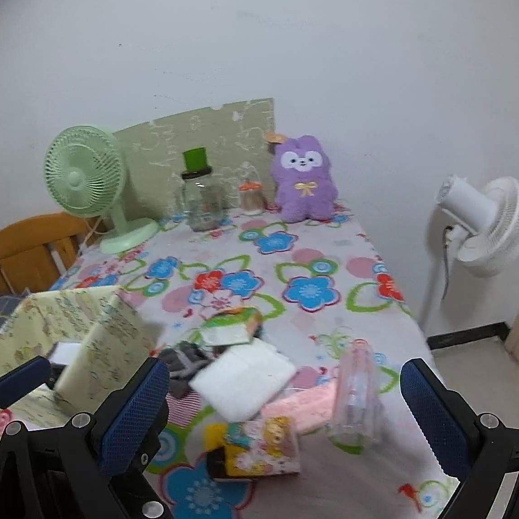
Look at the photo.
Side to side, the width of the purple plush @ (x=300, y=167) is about 12.5cm.
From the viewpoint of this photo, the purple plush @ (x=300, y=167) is 58.6cm away.
